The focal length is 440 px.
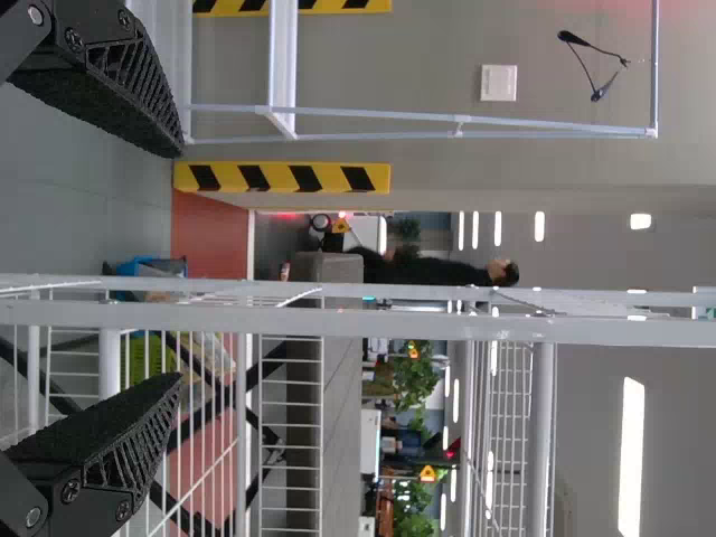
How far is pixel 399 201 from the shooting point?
1.871 metres

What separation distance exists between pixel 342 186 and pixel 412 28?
60.2 centimetres

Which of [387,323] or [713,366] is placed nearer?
[387,323]

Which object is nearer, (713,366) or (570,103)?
(570,103)

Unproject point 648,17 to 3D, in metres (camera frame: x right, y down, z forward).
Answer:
(0.961, -0.816, 1.437)

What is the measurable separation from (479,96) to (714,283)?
1.744m

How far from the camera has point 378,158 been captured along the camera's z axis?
1541mm

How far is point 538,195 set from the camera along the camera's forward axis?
1.651m

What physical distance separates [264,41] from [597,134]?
118.9cm

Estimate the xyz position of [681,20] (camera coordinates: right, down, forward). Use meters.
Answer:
(1.059, -0.796, 1.423)

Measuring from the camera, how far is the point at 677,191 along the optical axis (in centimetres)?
152.6

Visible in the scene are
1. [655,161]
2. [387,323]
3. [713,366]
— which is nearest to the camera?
[387,323]

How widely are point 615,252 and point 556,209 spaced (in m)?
1.666

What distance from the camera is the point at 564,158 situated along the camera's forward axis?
4.783 feet

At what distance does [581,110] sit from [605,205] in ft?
1.907

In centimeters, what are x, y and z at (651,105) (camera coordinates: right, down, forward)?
(93.2, -50.2, 137.6)

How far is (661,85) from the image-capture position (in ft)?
4.687

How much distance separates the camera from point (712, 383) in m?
2.220

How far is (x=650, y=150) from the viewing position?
4.679ft

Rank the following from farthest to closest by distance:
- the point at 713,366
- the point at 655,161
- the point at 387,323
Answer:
the point at 713,366, the point at 655,161, the point at 387,323

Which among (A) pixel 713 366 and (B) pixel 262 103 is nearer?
(B) pixel 262 103

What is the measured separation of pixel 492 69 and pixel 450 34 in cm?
19.5

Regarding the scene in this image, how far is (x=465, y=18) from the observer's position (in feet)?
4.942
